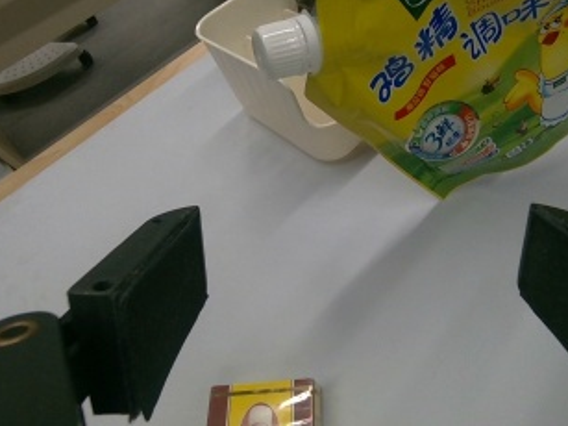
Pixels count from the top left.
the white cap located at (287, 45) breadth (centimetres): 2.4
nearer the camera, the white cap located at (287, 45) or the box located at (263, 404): white cap
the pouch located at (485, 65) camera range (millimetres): 180
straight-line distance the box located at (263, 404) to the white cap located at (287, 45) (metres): 0.178
